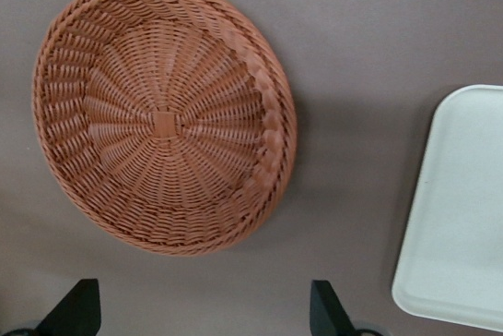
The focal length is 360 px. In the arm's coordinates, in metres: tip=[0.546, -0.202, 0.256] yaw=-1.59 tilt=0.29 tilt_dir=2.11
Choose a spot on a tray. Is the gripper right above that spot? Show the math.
Tray: pixel (482, 221)
Where the gripper would land: (272, 158)
Offset right in the picture ~ 0.215 m
Offset up in the picture ~ -0.069 m
Picture right, in the arm's axes = (cos(yaw), sin(yaw)) = (cos(-1.59), sin(-1.59)) = (-0.019, -1.000)
Picture up, in the arm's axes = (-sin(yaw), cos(yaw)) = (1.000, -0.019)
Move = offset right * picture right + offset up * picture up = 0.215 * (-0.019, -1.000) + (-0.069) * (1.000, -0.019) = (-0.073, -0.214) m
New position = tip + move = (0.546, -0.202) + (-0.073, -0.214) = (0.473, -0.416) m
Length of the move = sqrt((-0.073)**2 + (-0.214)**2) = 0.226 m
Lined up (within 0.02 m)? 0.226 >= 0.02, so no
